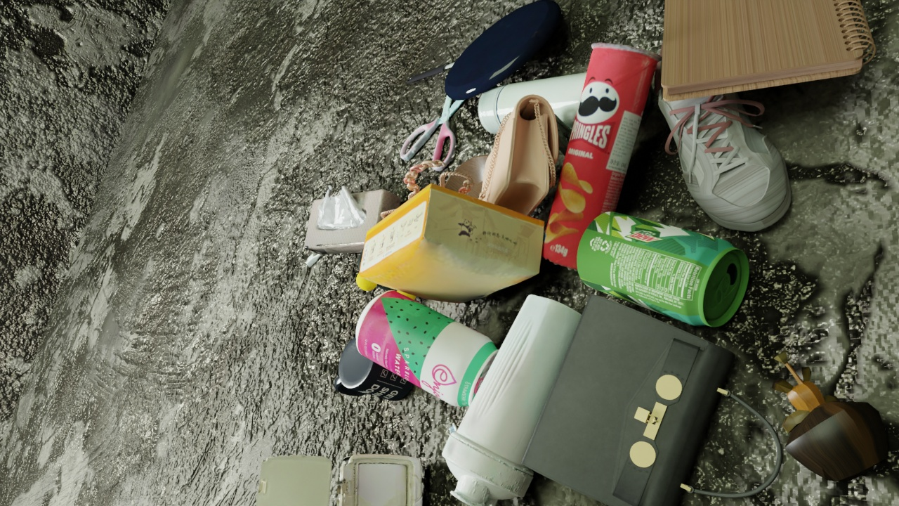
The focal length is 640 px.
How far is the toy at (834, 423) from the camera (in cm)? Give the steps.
Edges: (774, 387), (887, 454)
True size across the view ≈ 10.2 cm
Apparent size = sqrt((887 - 774)^2 + (454 - 387)^2) = 131 px
Distance = focal length * true size / apparent size = 640 * 10.2 / 131 = 49.8 cm
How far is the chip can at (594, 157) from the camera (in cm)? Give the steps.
Edges: (627, 46), (569, 268)
True size across the view ≈ 24.6 cm
Apparent size = sqrt((627 - 569)^2 + (268 - 46)^2) = 229 px
Distance = focal length * true size / apparent size = 640 * 24.6 / 229 = 68.8 cm
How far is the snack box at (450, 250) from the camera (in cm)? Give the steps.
Edges: (366, 234), (540, 266)
True size across the view ≈ 20.8 cm
Apparent size = sqrt((540 - 366)^2 + (266 - 234)^2) = 177 px
Distance = focal length * true size / apparent size = 640 * 20.8 / 177 = 75.2 cm
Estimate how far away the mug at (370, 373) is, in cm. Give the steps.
Edges: (344, 348), (407, 396)
True size across the view ≈ 10.7 cm
Apparent size = sqrt((407 - 344)^2 + (396 - 348)^2) = 79 px
Distance = focal length * true size / apparent size = 640 * 10.7 / 79 = 86.7 cm
